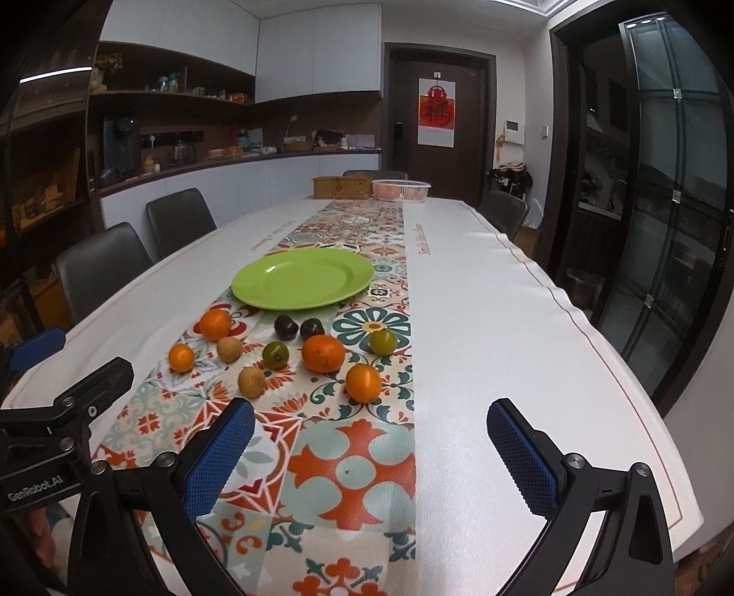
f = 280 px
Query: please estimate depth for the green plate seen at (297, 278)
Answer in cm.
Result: 44 cm
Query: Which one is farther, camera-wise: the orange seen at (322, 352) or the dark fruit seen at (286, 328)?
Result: The dark fruit
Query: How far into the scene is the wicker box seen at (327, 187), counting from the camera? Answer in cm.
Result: 116 cm
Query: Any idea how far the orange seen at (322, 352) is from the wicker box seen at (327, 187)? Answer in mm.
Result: 1105 mm
